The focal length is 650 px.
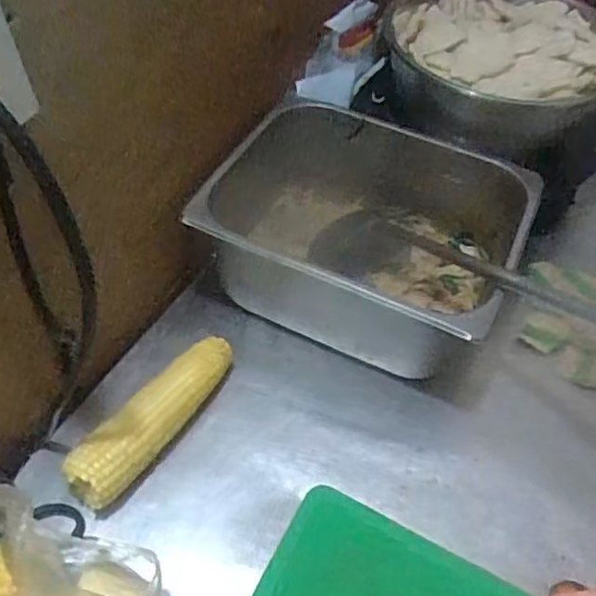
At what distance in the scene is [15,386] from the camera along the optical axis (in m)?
0.627

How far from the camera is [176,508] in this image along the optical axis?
625 millimetres

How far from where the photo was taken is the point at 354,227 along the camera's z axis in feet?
2.760

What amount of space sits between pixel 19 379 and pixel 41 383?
0.020 meters

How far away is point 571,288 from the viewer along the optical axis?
806 mm

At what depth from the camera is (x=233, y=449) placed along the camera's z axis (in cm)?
66.6

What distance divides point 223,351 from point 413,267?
0.889 feet

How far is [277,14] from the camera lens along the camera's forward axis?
2.540ft

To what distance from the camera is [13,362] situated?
2.053ft

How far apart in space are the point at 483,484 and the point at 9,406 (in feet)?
1.515

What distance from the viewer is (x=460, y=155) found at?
29.25 inches

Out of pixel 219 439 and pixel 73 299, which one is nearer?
pixel 73 299

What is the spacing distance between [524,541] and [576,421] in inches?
5.73

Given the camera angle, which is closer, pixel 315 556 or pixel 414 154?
pixel 315 556

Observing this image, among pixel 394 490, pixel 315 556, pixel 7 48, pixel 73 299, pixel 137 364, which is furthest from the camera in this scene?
pixel 137 364

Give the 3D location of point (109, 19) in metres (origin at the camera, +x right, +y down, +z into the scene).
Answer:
(-0.178, -0.262, 0.597)

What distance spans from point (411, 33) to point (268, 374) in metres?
0.444

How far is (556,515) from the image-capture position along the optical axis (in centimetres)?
63.3

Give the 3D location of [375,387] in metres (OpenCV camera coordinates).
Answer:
(0.084, 0.095, 0.714)

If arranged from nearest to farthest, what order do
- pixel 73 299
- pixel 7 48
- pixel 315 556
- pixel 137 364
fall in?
pixel 7 48, pixel 73 299, pixel 315 556, pixel 137 364

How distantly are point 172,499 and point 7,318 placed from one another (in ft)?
0.760

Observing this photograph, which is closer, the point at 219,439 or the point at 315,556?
the point at 315,556

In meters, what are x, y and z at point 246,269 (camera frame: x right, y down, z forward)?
(-0.057, -0.031, 0.717)
